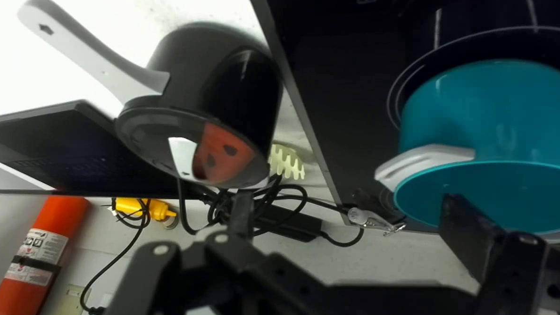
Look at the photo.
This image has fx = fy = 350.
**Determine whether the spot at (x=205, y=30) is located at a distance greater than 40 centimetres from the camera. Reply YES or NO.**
NO

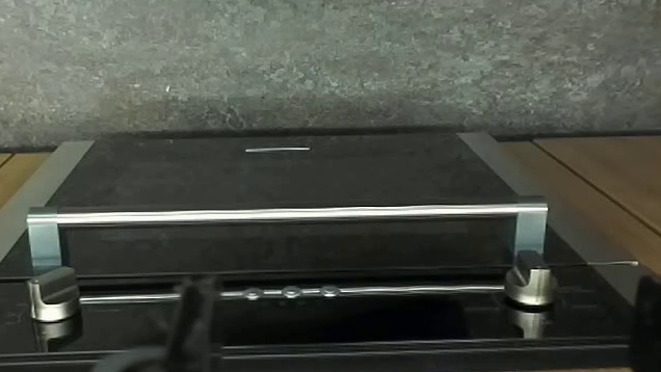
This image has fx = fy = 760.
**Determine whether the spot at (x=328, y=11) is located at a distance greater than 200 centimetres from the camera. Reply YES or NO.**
NO

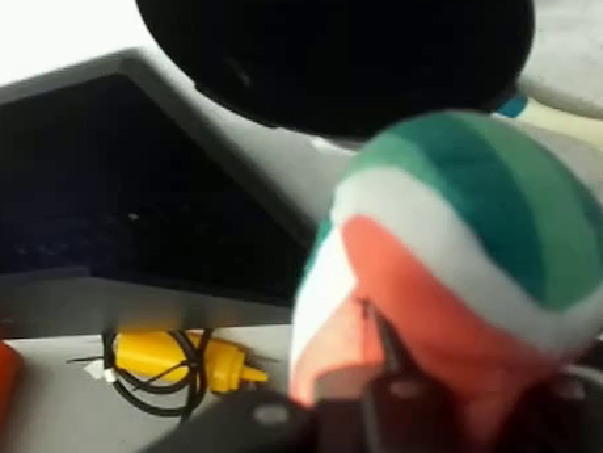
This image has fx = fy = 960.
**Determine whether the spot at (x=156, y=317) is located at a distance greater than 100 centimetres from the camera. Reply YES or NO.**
NO

